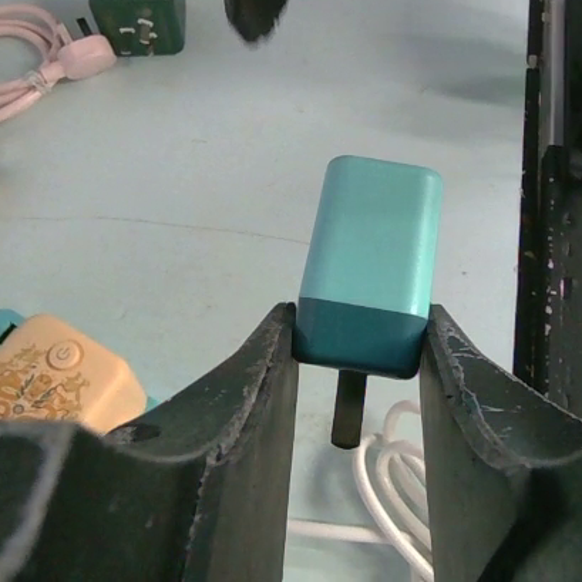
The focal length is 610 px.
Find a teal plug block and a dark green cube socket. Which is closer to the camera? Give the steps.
Teal plug block: pixel (369, 269), depth ≈ 12.3 cm
Dark green cube socket: pixel (138, 2), depth ≈ 41.4 cm
Depths: 12.3 < 41.4
Closer to the camera: teal plug block
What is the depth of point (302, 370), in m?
0.369
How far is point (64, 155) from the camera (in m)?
0.418
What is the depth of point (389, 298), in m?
0.121
